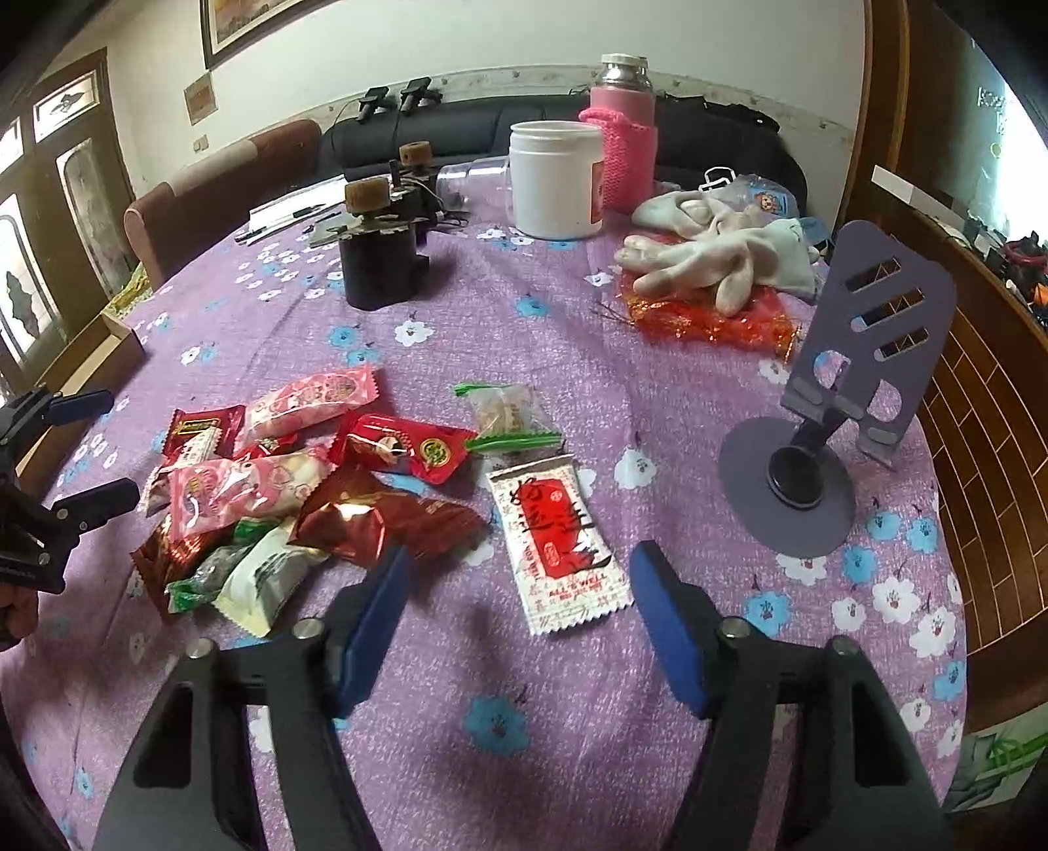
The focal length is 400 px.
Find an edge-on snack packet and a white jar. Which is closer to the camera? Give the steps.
Edge-on snack packet: pixel (569, 577), depth: about 13.8 cm
White jar: pixel (555, 158), depth: about 27.0 cm
Compare the depths: 13.8 < 27.0
Closer: edge-on snack packet
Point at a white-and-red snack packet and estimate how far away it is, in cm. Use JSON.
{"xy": [220, 491], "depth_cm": 14.5}
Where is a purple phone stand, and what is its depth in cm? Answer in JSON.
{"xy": [787, 486], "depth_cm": 16.1}
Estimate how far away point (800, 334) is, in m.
0.194
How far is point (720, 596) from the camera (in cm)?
13.6
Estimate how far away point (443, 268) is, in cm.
28.5
